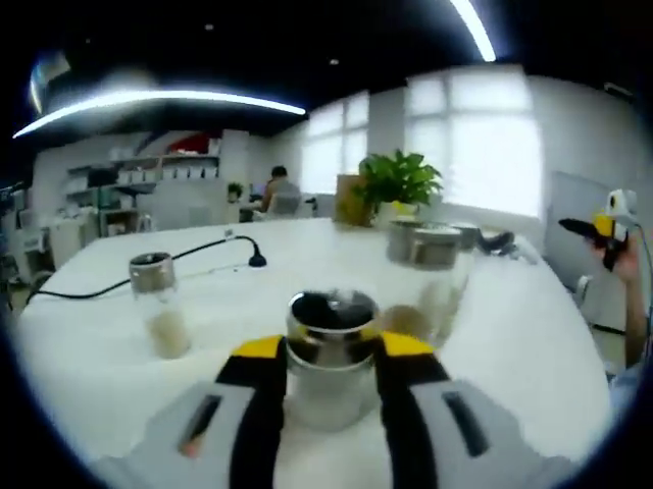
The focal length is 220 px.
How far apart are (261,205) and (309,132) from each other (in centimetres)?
237.7

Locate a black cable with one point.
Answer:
[110,289]

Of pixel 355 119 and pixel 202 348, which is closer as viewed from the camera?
pixel 202 348

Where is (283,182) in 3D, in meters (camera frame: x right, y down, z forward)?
(-0.604, -0.727, 2.500)

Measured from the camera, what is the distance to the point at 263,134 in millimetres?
4963

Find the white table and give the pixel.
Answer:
(531, 336)

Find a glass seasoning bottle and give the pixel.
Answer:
(329, 359)

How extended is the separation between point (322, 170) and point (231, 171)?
2.40 meters

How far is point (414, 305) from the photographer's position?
0.13 meters

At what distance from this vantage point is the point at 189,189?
106.8 centimetres

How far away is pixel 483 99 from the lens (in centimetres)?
156.7

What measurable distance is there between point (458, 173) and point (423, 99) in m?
1.13

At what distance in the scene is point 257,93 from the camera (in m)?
2.96

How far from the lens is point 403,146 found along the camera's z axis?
2.52 meters

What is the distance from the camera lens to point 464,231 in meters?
0.18

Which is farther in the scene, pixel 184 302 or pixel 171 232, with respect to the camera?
pixel 171 232

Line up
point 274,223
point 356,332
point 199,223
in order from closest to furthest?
point 356,332
point 274,223
point 199,223

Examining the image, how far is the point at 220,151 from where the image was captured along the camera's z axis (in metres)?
4.25

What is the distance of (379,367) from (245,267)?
0.35 metres

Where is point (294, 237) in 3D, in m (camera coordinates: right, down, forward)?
(-0.124, -0.014, 0.689)
